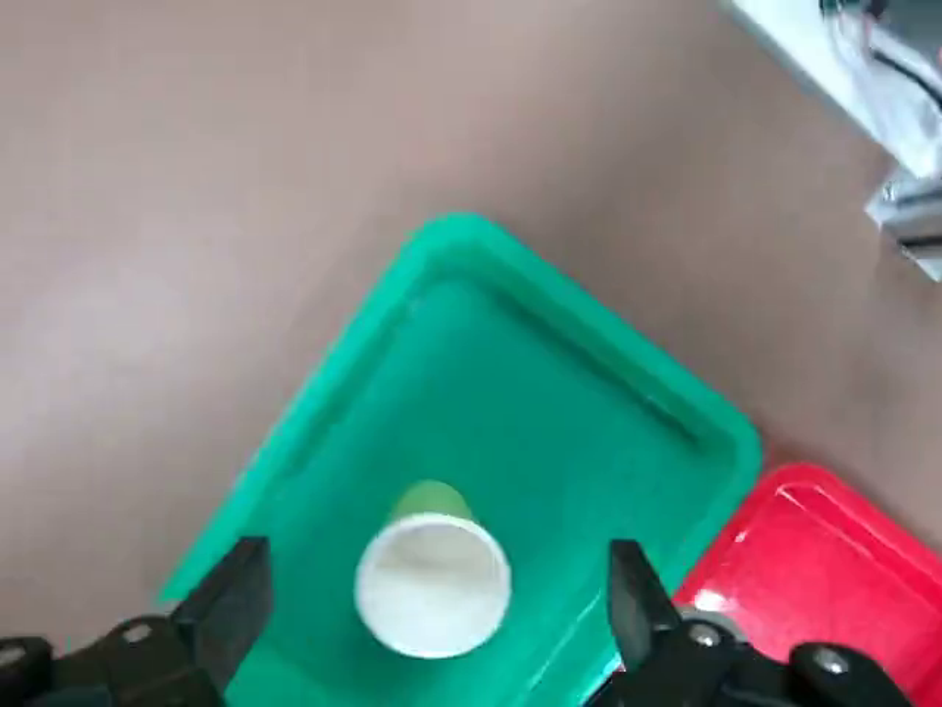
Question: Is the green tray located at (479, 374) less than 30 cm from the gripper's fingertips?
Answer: yes

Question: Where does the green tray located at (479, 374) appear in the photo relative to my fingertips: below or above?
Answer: The green tray located at (479, 374) appears above the fingertips in the photo.

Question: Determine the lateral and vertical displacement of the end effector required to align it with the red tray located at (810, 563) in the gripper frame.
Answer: Go 24.0 cm to the right and 12.0 cm down.

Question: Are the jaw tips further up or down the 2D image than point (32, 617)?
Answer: In the 2D image, the jaw tips appear further up.

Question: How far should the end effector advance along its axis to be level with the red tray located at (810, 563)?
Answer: That'd be 23.1 cm.

